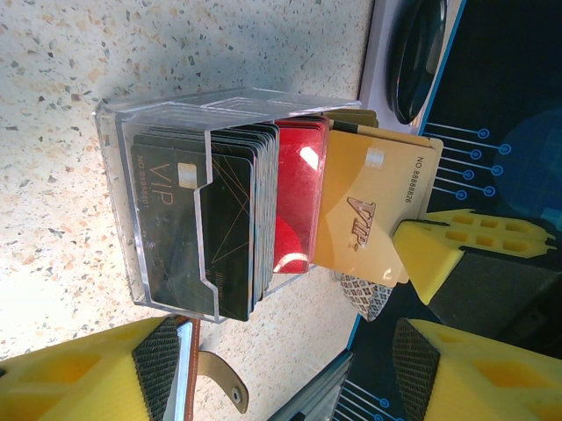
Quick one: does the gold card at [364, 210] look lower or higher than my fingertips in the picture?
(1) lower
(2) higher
2

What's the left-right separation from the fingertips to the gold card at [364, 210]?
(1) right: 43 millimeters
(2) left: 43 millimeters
1

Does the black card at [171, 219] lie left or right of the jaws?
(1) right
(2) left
2

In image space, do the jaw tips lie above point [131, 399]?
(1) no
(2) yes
2

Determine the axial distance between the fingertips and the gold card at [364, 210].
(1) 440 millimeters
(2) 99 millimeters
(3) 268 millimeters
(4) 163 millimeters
2

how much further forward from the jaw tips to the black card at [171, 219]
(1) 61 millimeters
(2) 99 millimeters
1

